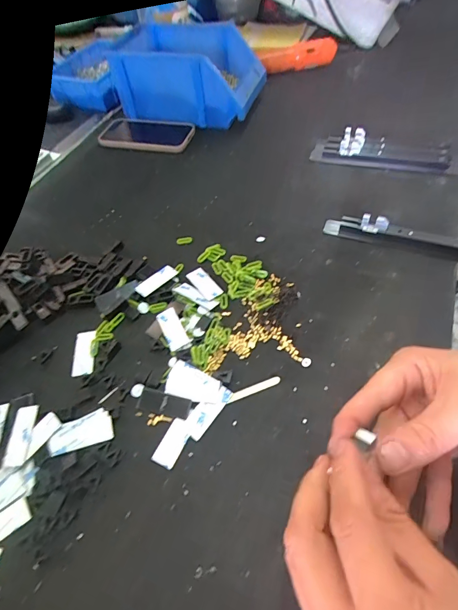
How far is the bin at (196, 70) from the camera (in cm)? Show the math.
Endpoints: (111, 76), (266, 76)
Actual size ≈ 27.4 cm
Size in the image = 266 - 111 = 155 px
Focal length ≈ 340 px
Distance = focal length × actual size / size in the image = 340 × 27.4 / 155 = 60.1 cm
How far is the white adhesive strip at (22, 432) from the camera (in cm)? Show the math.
Endpoints: (27, 406), (12, 468)
Actual size ≈ 5.6 cm
Size in the image = √((27 - 12)² + (468 - 406)²) = 64 px
Distance = focal length × actual size / size in the image = 340 × 5.6 / 64 = 29.7 cm
